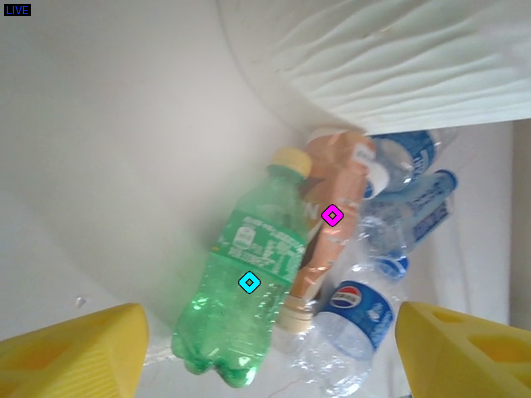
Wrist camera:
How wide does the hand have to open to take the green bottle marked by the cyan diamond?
The real width of the green bottle marked by the cyan diamond is roughly 2.2 inches.

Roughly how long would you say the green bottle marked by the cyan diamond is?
At its longest, the green bottle marked by the cyan diamond measures roughly 6.1 inches.

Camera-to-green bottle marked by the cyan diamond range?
The camera's distance to the green bottle marked by the cyan diamond comes out to 7.8 inches.

